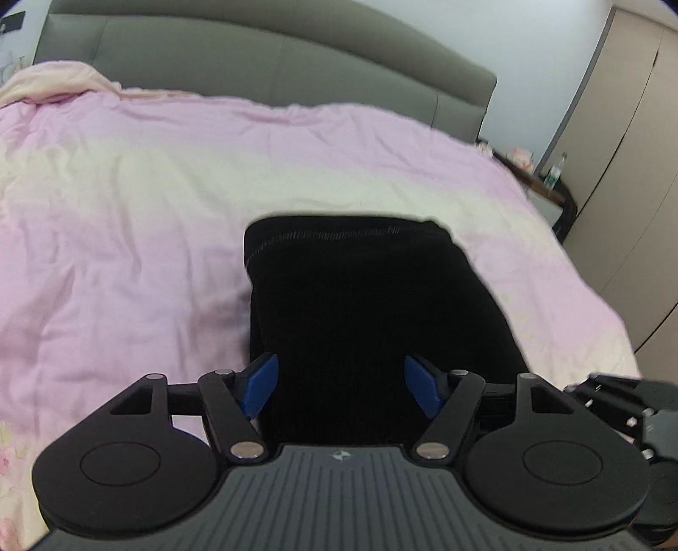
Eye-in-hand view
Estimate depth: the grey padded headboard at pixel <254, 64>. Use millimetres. 776 millimetres
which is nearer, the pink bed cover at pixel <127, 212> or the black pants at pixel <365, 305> The black pants
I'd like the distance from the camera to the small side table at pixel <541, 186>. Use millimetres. 1216 millimetres
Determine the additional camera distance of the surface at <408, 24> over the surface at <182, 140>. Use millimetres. 491 millimetres
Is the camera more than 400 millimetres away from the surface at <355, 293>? No
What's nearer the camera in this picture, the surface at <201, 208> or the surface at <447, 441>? The surface at <447, 441>
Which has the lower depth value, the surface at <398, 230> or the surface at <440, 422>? The surface at <440, 422>
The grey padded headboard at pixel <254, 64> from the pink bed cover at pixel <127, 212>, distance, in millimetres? 760 millimetres
